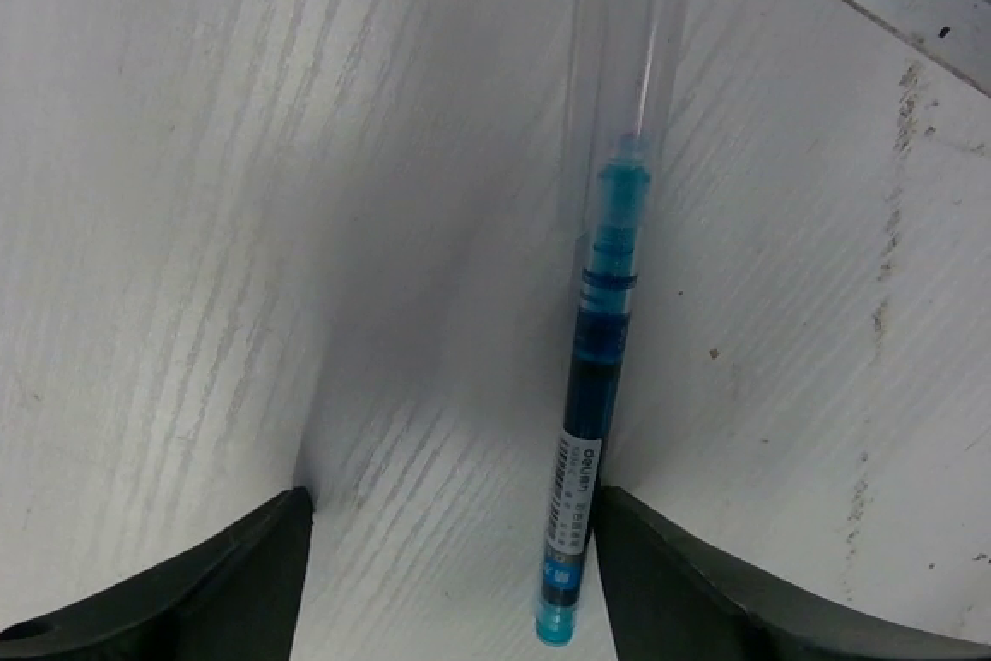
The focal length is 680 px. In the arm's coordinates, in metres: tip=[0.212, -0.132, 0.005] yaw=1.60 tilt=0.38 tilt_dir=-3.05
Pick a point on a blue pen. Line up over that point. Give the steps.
Blue pen: pixel (627, 17)
Spot straight below the gripper: (450, 470)
Error right in the picture ≈ 0.029 m
Error up in the picture ≈ 0.088 m
Picture right, in the arm's axes = (cos(yaw), sin(yaw)) = (cos(1.60), sin(1.60)) = (-0.029, 1.000)
Picture up, in the arm's axes = (-sin(yaw), cos(yaw)) = (-1.000, -0.029)
Move = error right × picture right + error up × picture up = 0.029 × (-0.029, 1.000) + 0.088 × (-1.000, -0.029) = (-0.089, 0.026) m
Goal = tip + move = (0.212, -0.132) + (-0.089, 0.026) = (0.123, -0.106) m
Distance to move = √((-0.089)² + 0.026²) = 0.093 m
Lined up before the move (within 0.02 m)? 0.093 ≥ 0.02, so no
